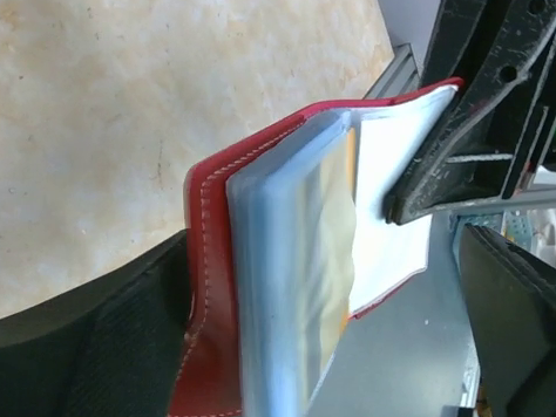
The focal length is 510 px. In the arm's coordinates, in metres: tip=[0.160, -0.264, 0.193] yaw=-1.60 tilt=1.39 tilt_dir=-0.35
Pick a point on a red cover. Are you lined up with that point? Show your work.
Red cover: at (208, 380)
Going straight down, the gripper lands at: (1, 275)
Gap right in the picture ≈ -0.020 m, ignoring height (the point only appears right of the landing spot because of the viewpoint)
Gap up in the picture ≈ -0.039 m
Picture right, in the arm's axes = (cos(yaw), sin(yaw)) = (cos(-1.60), sin(-1.60)) = (-0.029, -1.000)
Picture up, in the arm's axes = (-sin(yaw), cos(yaw)) = (1.000, -0.029)
Move = gap right × picture right + gap up × picture up = -0.020 × (-0.029, -1.000) + (-0.039) × (1.000, -0.029) = (-0.038, 0.021) m
Target = tip + move = (0.160, -0.264) + (-0.038, 0.021) = (0.122, -0.243) m
Distance to move = √((-0.038)² + 0.021²) = 0.043 m
Lined up (within 0.02 m)? 0.043 ≥ 0.02, so no
